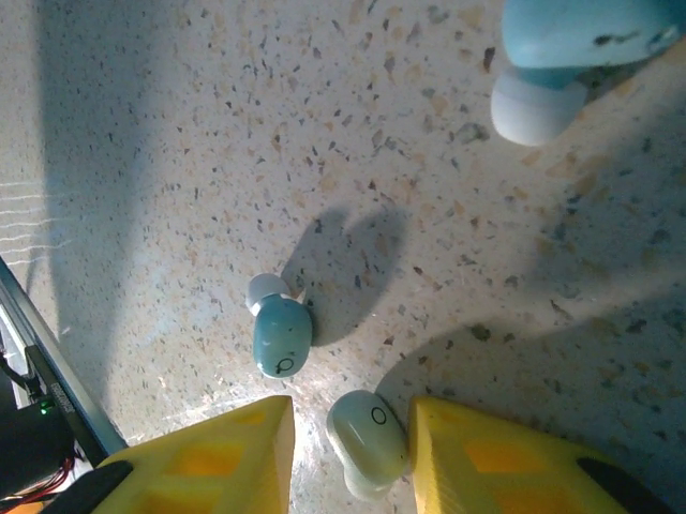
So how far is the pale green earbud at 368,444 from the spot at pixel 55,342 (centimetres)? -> Approximately 36.6 cm
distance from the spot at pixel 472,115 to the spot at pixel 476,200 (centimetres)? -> Approximately 1.5 cm
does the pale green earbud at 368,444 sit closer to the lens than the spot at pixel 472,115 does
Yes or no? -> No
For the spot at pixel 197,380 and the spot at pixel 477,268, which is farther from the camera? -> The spot at pixel 197,380
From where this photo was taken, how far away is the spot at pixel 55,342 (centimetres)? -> Approximately 35.5 cm
